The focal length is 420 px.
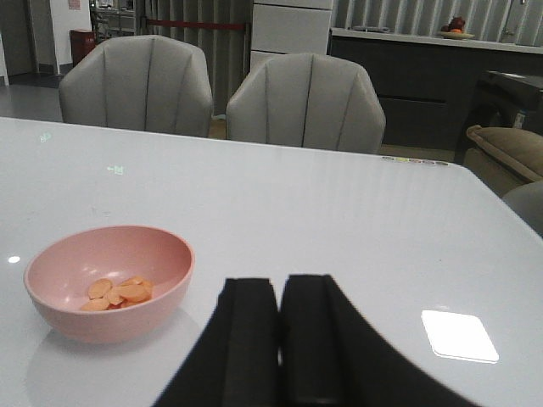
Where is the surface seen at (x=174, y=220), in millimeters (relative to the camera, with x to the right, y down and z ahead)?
(-128, 37, 564)

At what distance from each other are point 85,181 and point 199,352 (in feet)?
2.111

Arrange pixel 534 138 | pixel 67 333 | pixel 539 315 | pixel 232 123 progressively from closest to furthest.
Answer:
pixel 67 333 → pixel 539 315 → pixel 232 123 → pixel 534 138

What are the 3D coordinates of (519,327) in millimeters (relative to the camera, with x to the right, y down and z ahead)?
(249, 133, 418)

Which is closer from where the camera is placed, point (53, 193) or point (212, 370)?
point (212, 370)

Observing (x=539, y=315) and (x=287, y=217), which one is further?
(x=287, y=217)

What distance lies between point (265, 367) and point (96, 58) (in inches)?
57.07

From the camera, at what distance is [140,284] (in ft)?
1.320

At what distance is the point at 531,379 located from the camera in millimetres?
356

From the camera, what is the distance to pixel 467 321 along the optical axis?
0.420 metres

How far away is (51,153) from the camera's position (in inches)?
30.26

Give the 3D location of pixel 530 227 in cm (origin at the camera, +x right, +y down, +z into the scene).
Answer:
(41.3, 5.4, 66.5)

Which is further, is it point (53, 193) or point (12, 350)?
point (53, 193)

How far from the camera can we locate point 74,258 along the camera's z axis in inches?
15.36

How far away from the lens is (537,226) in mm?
655

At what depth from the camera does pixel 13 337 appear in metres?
0.349

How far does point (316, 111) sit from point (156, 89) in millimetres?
535

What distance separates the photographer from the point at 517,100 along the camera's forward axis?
1.735 metres

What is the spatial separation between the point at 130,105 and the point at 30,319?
113.5 centimetres

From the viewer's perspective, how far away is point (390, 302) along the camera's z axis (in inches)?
17.26

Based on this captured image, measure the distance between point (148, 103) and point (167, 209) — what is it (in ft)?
3.000

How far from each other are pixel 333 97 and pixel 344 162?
512 millimetres

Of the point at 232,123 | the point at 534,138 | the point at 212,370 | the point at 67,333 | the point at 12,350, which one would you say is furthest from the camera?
the point at 534,138
